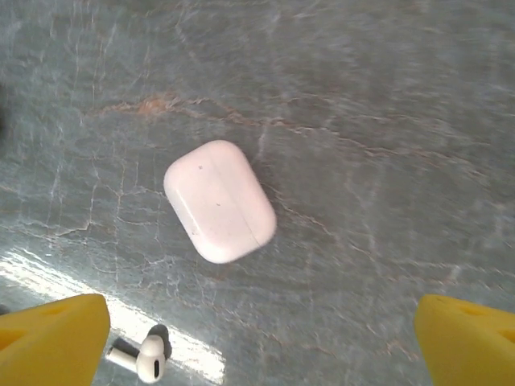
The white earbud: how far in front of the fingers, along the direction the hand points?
Something like 0.039 metres.
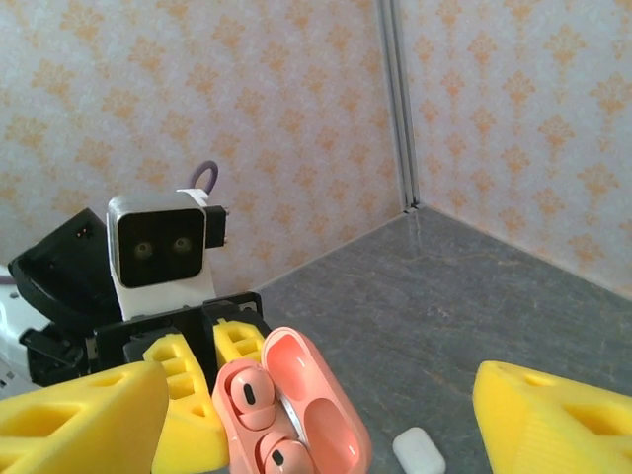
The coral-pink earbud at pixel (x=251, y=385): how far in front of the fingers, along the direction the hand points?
Something like 0.031 metres.
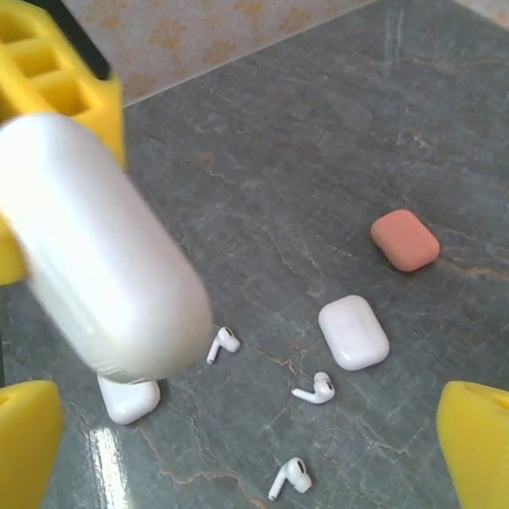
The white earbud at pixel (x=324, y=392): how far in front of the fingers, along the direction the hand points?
Something like 0.176 metres.
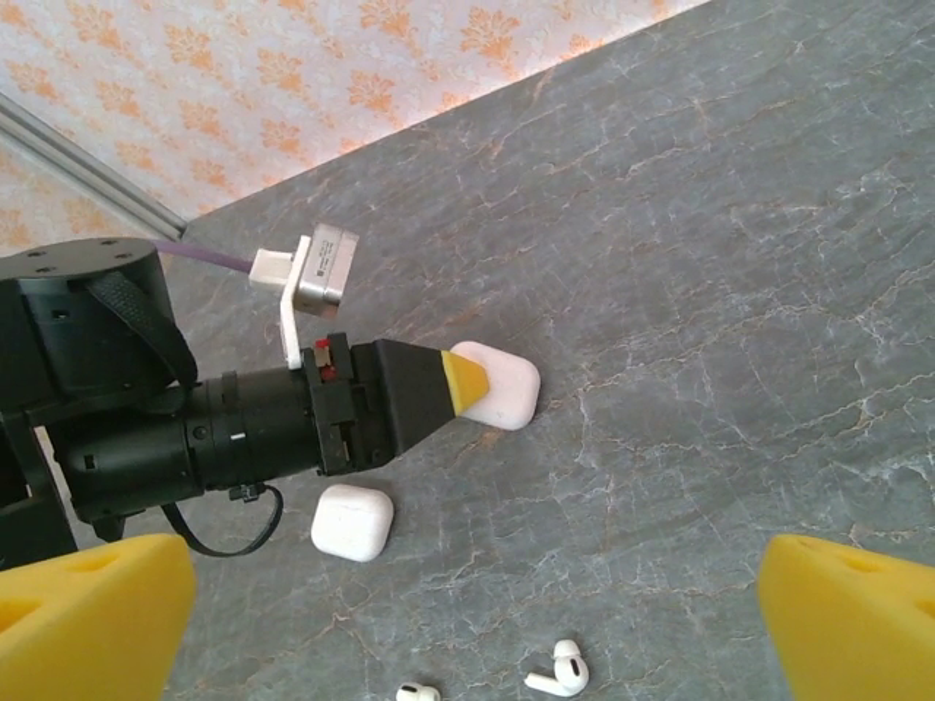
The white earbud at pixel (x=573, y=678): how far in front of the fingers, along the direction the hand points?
Something like 0.098 metres.
